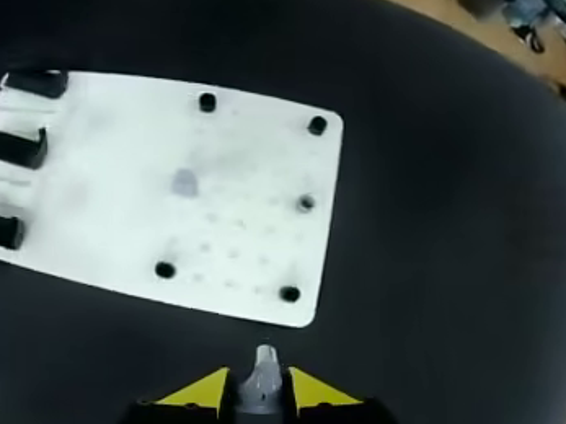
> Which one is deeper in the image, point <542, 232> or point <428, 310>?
point <542, 232>
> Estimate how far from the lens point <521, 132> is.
about 0.306 meters
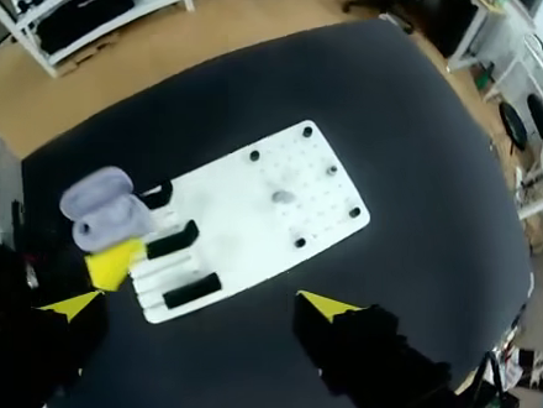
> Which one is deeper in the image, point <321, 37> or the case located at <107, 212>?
point <321, 37>
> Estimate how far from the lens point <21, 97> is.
about 1.186 meters
